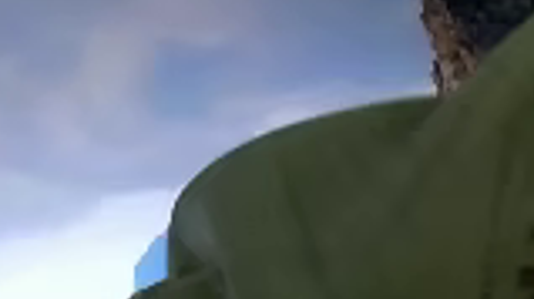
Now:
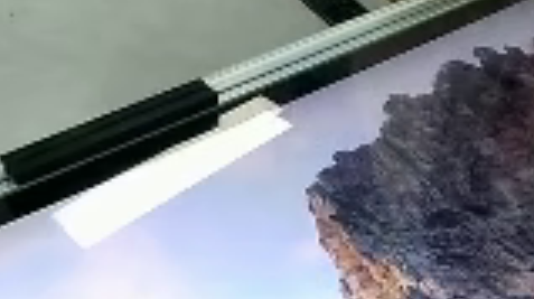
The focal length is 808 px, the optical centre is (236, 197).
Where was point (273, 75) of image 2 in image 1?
out of view
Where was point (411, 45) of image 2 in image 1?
out of view
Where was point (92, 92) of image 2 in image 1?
out of view
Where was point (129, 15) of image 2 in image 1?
out of view
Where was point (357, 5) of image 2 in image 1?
out of view
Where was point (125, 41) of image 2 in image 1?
out of view
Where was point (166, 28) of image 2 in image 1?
out of view
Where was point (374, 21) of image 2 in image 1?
out of view
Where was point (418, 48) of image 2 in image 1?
out of view
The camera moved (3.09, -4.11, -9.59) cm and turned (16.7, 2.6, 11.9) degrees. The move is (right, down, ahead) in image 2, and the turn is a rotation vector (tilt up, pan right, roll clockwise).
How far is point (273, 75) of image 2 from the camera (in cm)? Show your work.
Same point in image 1: out of view, so can't triangulate
Depth ≈ 110.8 cm
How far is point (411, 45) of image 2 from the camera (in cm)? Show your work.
Same point in image 1: out of view, so can't triangulate
Depth ≈ 115.5 cm
